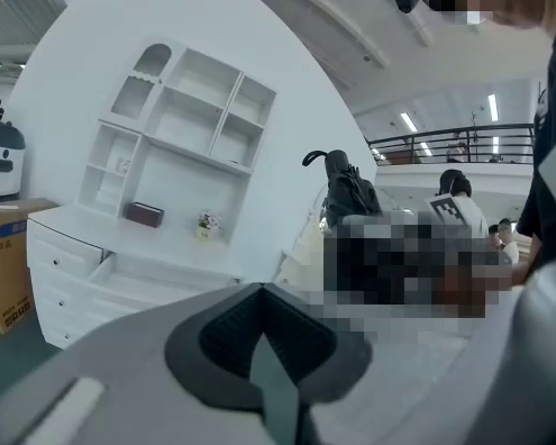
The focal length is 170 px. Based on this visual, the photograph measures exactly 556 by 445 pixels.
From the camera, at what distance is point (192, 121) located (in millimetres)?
957

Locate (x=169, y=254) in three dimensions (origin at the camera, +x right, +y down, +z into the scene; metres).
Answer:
(-0.468, 0.152, 0.654)

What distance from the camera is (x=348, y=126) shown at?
1667mm

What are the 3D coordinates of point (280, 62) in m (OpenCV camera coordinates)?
(0.060, -1.421, 1.131)

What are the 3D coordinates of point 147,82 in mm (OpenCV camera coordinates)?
(-717, -768, 586)

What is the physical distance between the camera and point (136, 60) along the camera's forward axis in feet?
1.633

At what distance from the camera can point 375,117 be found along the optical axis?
183.65 inches

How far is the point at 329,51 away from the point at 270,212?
17.241 feet

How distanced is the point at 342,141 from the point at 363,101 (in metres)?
4.500

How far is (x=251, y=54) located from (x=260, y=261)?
1780mm

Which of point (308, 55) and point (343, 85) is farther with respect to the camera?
point (343, 85)

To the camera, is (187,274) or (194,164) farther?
(194,164)

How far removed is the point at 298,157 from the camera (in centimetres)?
141.3

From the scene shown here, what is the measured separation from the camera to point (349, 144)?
1714 mm

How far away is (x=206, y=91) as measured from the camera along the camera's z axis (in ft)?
3.093

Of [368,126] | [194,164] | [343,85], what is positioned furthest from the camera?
[368,126]

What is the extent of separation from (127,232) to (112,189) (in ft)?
1.554

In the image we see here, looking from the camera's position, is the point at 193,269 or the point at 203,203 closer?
the point at 193,269

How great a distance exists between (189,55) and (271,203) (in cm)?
124.9

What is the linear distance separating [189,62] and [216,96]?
31.4cm

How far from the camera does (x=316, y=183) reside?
157.1 centimetres

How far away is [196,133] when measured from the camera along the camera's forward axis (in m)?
0.987

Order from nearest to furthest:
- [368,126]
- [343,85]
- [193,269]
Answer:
[193,269], [343,85], [368,126]
